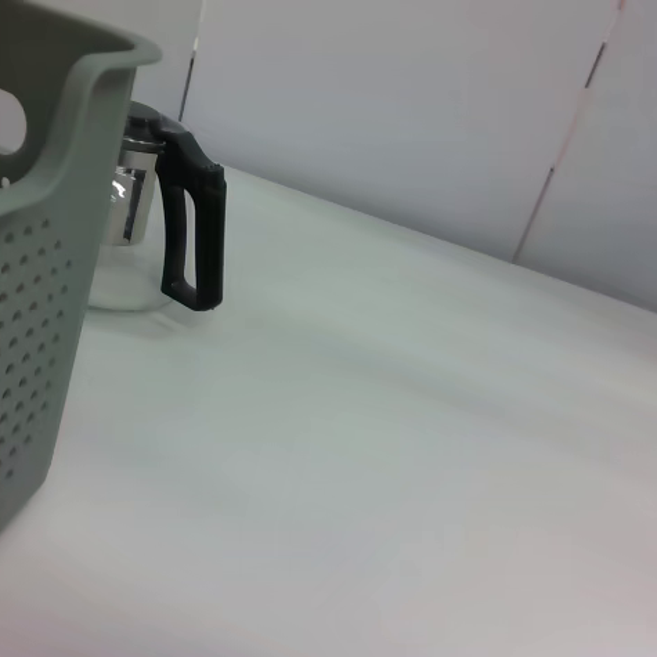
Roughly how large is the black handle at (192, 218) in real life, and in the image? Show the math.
True size ≈ 10.8 cm
Opposite edges: (189, 133), (197, 310)
Size in pixels = √((197 − 189)² + (310 − 133)²) = 177 px
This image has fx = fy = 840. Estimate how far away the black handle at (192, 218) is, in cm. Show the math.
Distance = focal length × true size / size in pixels = 840 × 10.8 / 177 = 51.3 cm
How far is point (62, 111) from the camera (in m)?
0.253
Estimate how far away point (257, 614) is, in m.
0.337
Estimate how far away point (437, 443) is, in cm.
49.1
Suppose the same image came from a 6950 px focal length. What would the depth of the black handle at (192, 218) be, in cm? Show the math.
Distance = focal length × true size / size in pixels = 6950 × 10.8 / 177 = 424.1 cm
